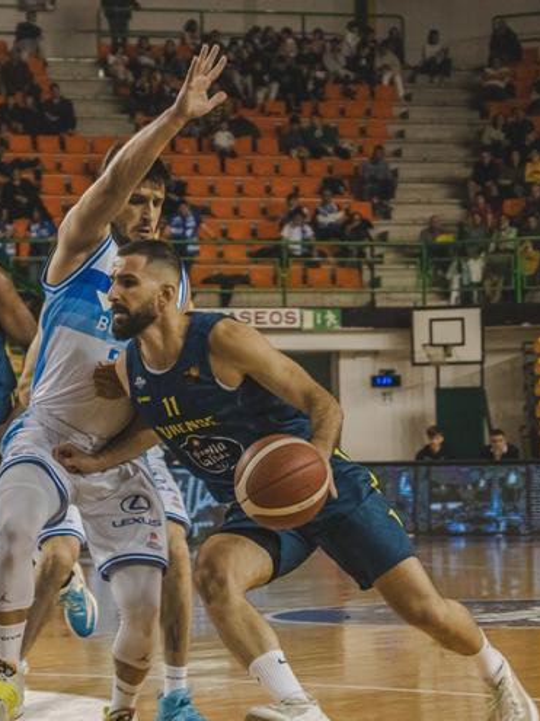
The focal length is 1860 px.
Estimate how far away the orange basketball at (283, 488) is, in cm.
571.5
